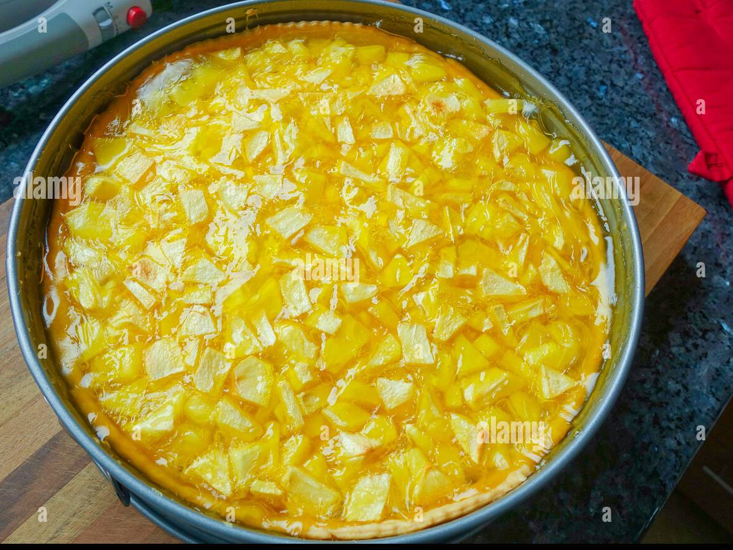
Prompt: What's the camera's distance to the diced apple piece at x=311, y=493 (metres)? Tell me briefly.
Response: 0.380m.

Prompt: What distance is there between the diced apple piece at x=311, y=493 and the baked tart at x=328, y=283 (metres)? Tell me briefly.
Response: Roughly 0.090m.

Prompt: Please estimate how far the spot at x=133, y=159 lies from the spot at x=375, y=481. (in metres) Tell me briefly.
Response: Roughly 0.183m.

